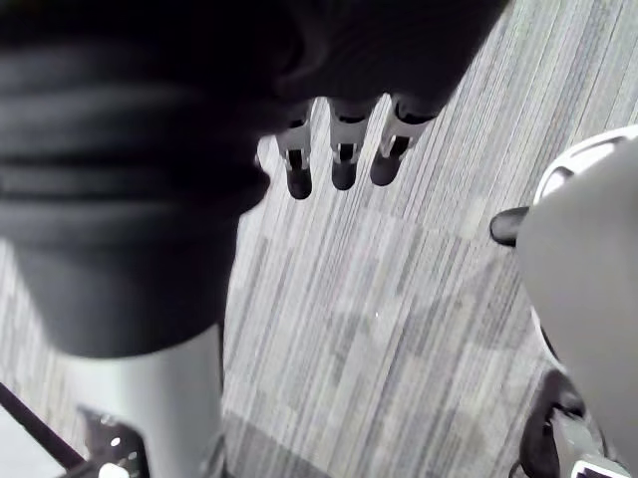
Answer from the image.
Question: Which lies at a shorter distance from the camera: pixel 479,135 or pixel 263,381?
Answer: Pixel 479,135 sits closer.

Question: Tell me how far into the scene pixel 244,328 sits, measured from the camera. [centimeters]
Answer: Around 74.6 cm.

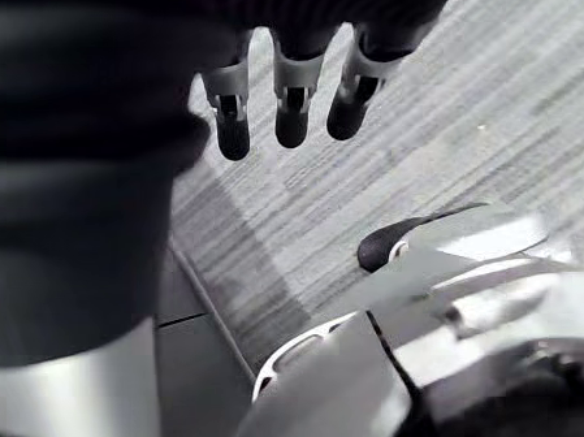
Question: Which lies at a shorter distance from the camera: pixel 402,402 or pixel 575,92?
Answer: Pixel 402,402 sits closer.

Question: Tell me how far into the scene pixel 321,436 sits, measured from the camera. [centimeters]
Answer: Around 11.2 cm.

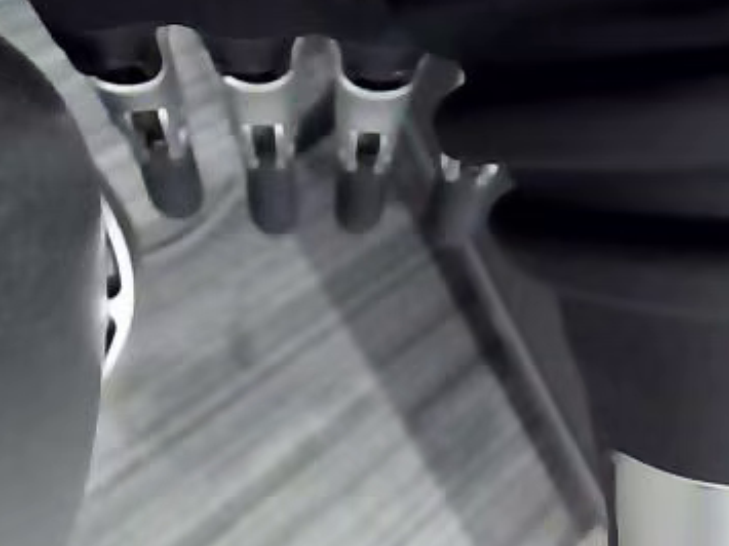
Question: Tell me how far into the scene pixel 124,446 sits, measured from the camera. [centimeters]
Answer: Around 55.1 cm.

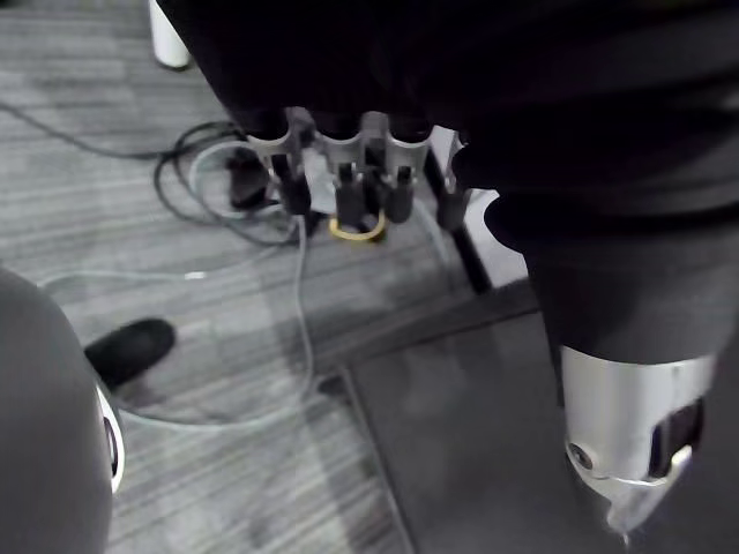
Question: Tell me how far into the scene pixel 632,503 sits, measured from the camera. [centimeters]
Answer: Around 8.2 cm.

